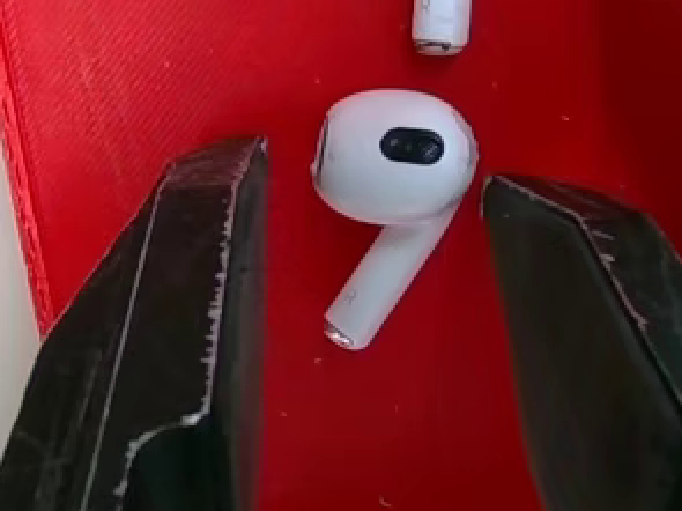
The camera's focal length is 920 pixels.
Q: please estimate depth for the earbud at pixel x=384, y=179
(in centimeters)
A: About 9.8 cm from the camera.
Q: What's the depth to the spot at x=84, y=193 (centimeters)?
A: Around 10.4 cm.
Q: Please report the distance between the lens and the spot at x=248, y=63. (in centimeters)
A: I'd estimate 10.2 cm.
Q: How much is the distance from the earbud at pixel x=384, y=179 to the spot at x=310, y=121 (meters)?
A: About 0.013 m.
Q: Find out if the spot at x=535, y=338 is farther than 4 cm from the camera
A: Yes.
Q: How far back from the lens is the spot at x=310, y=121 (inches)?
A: 4.2 in or so.
